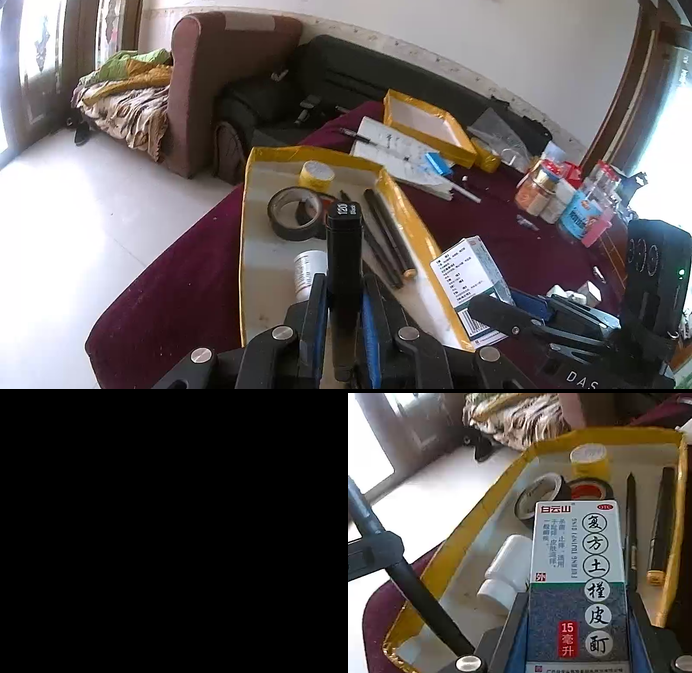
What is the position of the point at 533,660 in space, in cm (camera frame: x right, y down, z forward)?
(0.4, 4.3, 10.2)

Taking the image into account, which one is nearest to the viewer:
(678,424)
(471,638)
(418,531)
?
(471,638)

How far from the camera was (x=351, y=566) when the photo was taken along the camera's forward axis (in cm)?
14.5

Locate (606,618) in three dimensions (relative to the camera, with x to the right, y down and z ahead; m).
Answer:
(0.029, 0.030, 0.104)

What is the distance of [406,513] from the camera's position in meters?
2.381

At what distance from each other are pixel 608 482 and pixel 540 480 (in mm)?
69

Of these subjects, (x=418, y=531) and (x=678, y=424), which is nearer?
(x=678, y=424)

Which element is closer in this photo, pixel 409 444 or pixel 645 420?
pixel 645 420

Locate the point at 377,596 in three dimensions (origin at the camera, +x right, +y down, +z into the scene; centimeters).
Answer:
(-17.0, 7.4, 34.8)

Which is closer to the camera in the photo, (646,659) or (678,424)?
(646,659)

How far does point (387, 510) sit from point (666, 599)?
8.966 feet

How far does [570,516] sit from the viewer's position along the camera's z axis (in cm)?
13.0

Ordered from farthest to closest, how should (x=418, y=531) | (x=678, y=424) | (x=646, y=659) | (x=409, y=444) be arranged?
1. (x=409, y=444)
2. (x=418, y=531)
3. (x=678, y=424)
4. (x=646, y=659)

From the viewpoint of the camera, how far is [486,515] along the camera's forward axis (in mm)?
326

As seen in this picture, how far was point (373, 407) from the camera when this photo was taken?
2.553m

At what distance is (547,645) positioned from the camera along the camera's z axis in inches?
4.06

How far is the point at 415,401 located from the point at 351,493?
9.859 ft

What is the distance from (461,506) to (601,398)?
1163 millimetres

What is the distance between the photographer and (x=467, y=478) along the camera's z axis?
2397 mm

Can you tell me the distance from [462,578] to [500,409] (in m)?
2.011

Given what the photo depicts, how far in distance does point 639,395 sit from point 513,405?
3.317 ft

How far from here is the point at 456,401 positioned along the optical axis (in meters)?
2.944

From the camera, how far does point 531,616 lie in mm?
110
